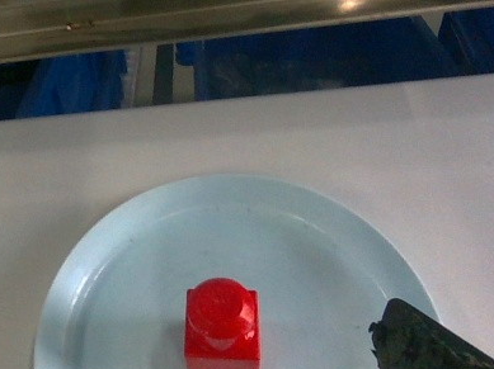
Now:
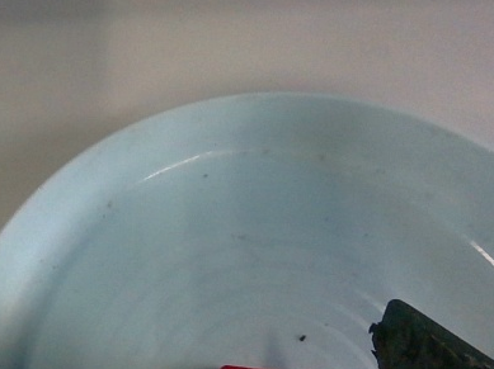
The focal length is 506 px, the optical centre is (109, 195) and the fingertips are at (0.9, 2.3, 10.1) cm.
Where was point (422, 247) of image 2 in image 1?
[304, 255]
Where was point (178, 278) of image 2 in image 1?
[171, 276]
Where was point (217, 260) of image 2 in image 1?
[192, 265]
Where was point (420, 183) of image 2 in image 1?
[304, 221]
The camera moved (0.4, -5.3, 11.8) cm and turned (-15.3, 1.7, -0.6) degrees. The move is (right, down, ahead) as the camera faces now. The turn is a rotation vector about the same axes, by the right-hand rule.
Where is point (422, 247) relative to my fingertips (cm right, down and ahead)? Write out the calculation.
Same point in image 1: (304, 255)
Lens distortion: small
With the camera's turn undone = (304, 255) rotated by (15.3, -1.7, 0.6) degrees = (288, 121)
Parallax in x = 288 - 422 = -134 px
Pixels from centre = 288 - 109 = 179 px
Depth = (focal length · move right - pixels from centre · move ahead) / parallax = (506 · 0.4 - 179 · 11.8) / (-134) = (202.4 - 2112.2) / (-134) = -1909.8 / (-134) = 14.3 cm
Right of the camera ≈ 9.0 cm
Down from the camera ≈ 1.5 cm
Offset = (right, down, depth) - fingertips = (9.0, 1.5, 14.3) - (0.9, 2.3, 10.1) = (8.1, -0.8, 4.2) cm
Between the fingers? no
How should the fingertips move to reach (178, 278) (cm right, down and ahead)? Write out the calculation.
Same point in image 1: (171, 276)
Lens distortion: small
With the camera's turn undone = (171, 276) rotated by (15.3, -1.7, 0.6) degrees = (155, 140)
Parallax in y = 140 - 278 = -138 px
Pixels from centre = 140 - 195 = -55 px
Depth = (focal length · move down - pixels from centre · move ahead) / parallax = (506 · (-5.3) - (-55) · 11.8) / (-138) = (-2681.8 - (-649)) / (-138) = -2032.8 / (-138) = 14.7 cm
Right of the camera = (x - centre x) · depth / focal length = (178 - 109) · 14.7 / 506 = 2.0 cm
Down from the camera = (y - centre y) · depth / focal length = (278 - 195) · 14.7 / 506 = 2.4 cm
Offset = (right, down, depth) - fingertips = (2.0, 2.4, 14.7) - (0.9, 2.3, 10.1) = (1.1, 0.1, 4.6) cm
Between the fingers? no
